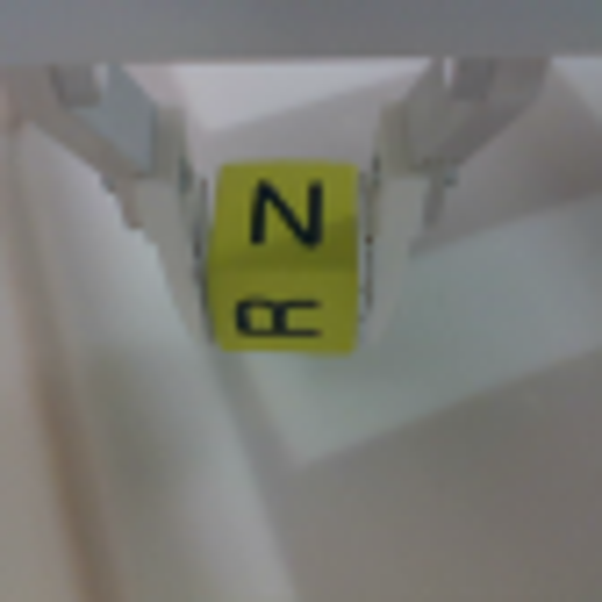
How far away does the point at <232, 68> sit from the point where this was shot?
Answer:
11 inches.
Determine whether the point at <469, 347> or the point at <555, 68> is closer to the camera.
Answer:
The point at <469, 347>.
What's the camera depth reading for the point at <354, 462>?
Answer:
8 inches.
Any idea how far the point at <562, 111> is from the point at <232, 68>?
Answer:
5 inches.
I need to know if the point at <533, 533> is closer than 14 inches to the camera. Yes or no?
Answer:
Yes.
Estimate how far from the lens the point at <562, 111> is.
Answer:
11 inches.
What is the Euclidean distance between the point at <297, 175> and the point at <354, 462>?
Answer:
3 inches.
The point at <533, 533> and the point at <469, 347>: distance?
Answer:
2 inches.
